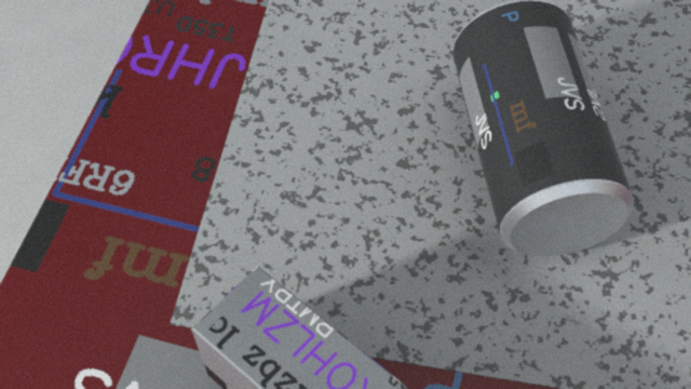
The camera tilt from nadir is 32 degrees.
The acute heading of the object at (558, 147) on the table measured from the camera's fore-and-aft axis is 6 degrees.
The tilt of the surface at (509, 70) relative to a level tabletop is 26 degrees.
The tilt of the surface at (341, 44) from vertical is 90 degrees.
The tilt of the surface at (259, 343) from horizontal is 0 degrees.
